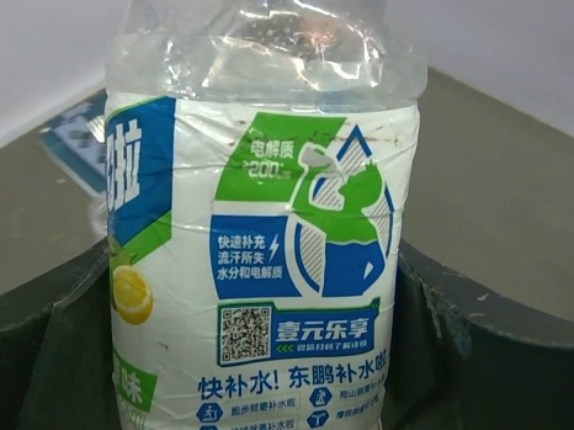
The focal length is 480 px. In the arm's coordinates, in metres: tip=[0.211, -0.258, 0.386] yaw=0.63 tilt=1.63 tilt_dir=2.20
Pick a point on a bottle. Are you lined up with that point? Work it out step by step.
Bottle: pixel (265, 75)
Going straight down, the gripper lands at: (254, 227)
Gap right in the image ≈ 0.004 m
Gap up in the image ≈ -0.024 m (measured in the arm's xy plane; from this camera angle, the point appears above the landing spot)
Image right, in the arm's axes = (cos(yaw), sin(yaw)) = (cos(0.63), sin(0.63)) = (0.808, 0.589)
Image up, in the arm's axes = (-sin(yaw), cos(yaw)) = (-0.589, 0.808)
Move = gap right * image right + gap up * image up = 0.004 * (0.808, 0.589) + (-0.024) * (-0.589, 0.808) = (0.017, -0.017) m
Goal = tip + move = (0.211, -0.258) + (0.017, -0.017) = (0.228, -0.275) m
Distance to move = sqrt(0.017^2 + (-0.017)^2) = 0.024 m
Lined up (within 0.02 m)? 0.024 >= 0.02, so no
